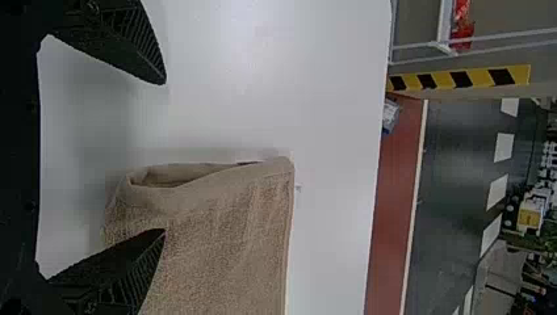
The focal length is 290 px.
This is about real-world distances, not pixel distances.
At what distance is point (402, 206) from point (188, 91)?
2670 millimetres

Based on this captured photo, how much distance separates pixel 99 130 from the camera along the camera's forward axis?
18.5cm

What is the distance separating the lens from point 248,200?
233 mm

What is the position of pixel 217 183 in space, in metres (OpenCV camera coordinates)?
(-0.044, 0.020, 0.207)

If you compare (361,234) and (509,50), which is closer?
(361,234)

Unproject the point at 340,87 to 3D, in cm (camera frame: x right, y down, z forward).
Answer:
(7.3, -8.2, 33.6)

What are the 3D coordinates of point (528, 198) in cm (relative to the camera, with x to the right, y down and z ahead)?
(621.8, 106.0, 700.1)

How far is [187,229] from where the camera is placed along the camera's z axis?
20.5 centimetres

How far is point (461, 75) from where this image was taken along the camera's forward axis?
1635 mm

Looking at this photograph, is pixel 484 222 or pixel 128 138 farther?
pixel 484 222

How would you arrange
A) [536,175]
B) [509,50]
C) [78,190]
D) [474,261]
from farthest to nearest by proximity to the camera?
[536,175] > [474,261] > [509,50] > [78,190]

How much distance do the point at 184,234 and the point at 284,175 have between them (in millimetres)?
97

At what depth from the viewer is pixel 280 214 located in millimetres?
261

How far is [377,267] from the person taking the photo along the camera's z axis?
234.0cm

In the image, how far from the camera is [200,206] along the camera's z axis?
0.672 feet

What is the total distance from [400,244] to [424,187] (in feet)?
2.281

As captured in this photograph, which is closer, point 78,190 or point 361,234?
point 78,190

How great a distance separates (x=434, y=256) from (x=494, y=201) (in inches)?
142.75

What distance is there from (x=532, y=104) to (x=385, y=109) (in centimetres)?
934.9

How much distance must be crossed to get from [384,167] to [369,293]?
3.394ft

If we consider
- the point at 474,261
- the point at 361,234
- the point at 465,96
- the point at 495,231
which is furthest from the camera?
the point at 495,231

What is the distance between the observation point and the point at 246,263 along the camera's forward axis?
24.6 cm

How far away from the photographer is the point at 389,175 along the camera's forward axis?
2277 millimetres
